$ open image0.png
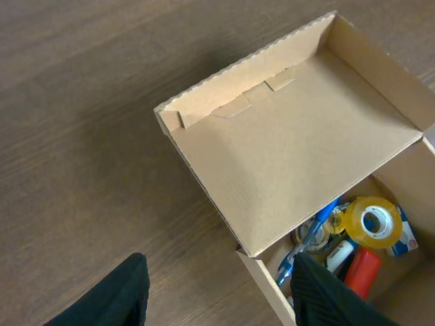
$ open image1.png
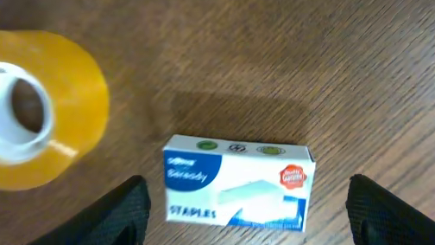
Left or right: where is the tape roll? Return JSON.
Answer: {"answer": "left"}
